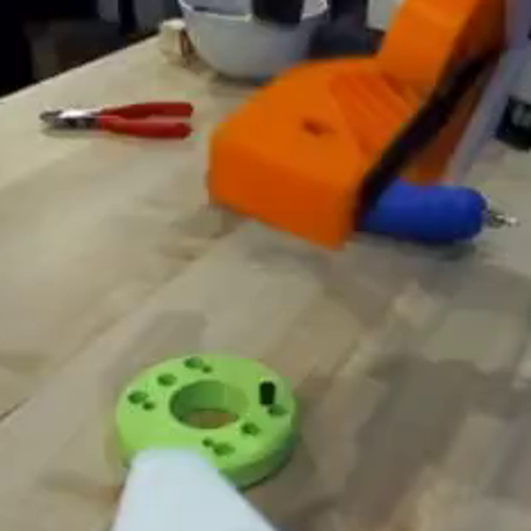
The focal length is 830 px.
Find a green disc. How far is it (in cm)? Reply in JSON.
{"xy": [205, 405], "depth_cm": 42.1}
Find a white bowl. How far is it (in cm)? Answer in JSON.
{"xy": [250, 46], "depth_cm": 79.5}
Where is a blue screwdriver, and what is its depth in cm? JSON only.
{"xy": [427, 214], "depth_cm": 56.5}
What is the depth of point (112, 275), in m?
0.53
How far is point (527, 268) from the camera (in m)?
0.57
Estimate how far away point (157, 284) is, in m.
0.52
